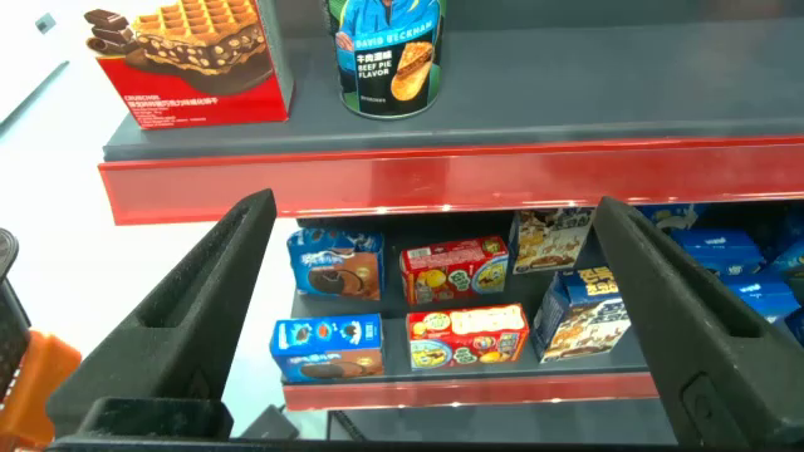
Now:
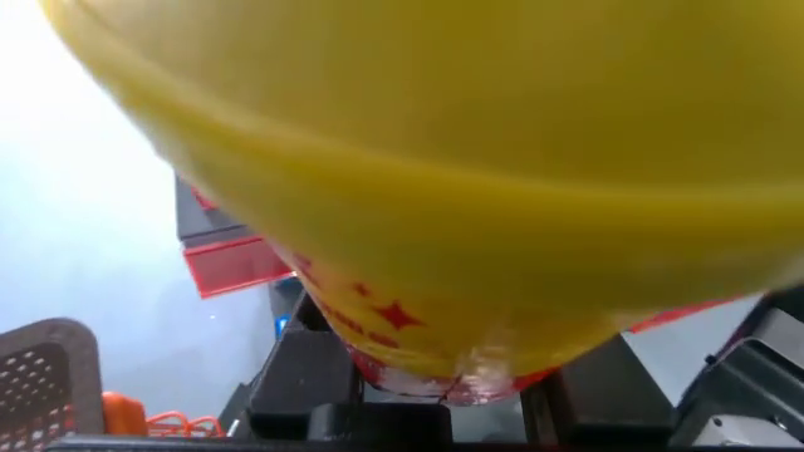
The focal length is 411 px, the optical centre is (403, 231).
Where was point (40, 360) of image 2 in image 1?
out of view
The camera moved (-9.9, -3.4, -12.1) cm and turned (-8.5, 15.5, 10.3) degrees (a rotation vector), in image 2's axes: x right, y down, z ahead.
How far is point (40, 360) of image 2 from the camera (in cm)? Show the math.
Match in image 1: out of view, so can't triangulate
Depth ≈ 29.2 cm
